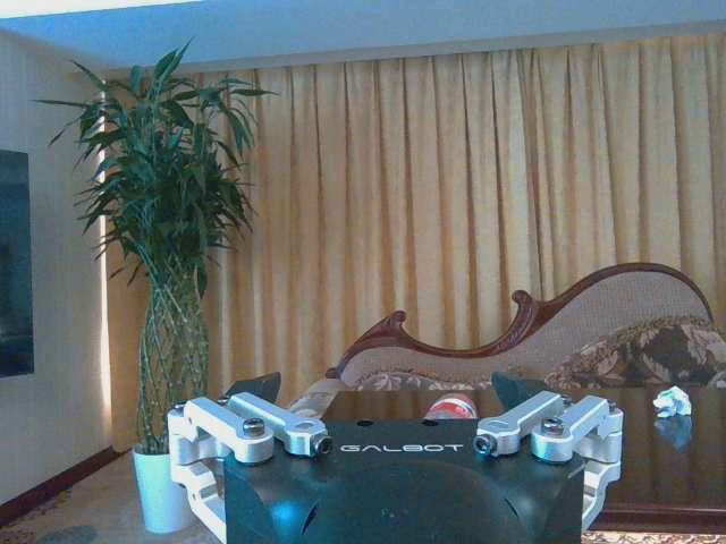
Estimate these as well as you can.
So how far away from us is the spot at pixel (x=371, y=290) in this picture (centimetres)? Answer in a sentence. The depth of the spot at pixel (x=371, y=290) is 259.0 cm.
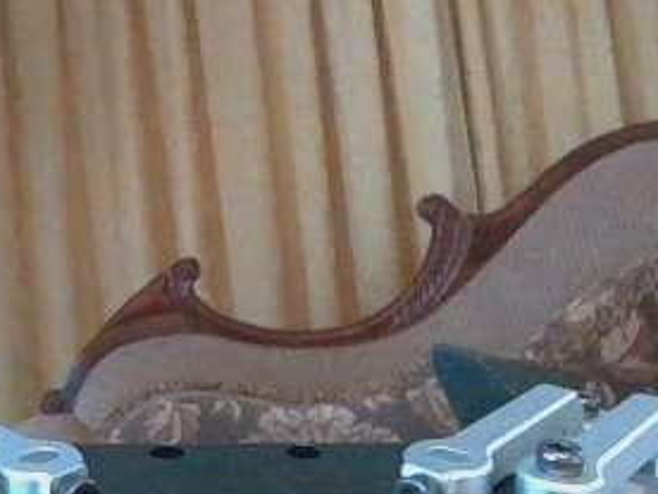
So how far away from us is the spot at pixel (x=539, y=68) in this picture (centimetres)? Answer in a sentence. The depth of the spot at pixel (x=539, y=68) is 269.3 cm.
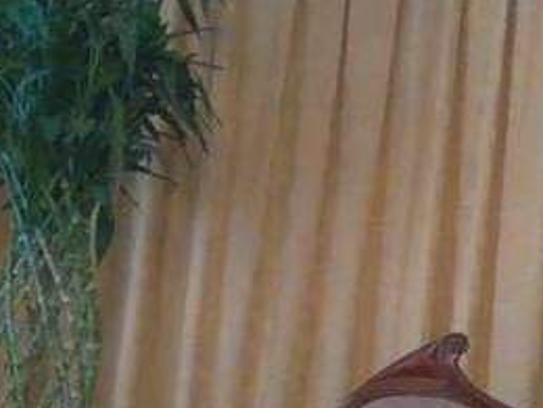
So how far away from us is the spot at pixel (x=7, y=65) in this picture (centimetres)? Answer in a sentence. The depth of the spot at pixel (x=7, y=65) is 198.7 cm.
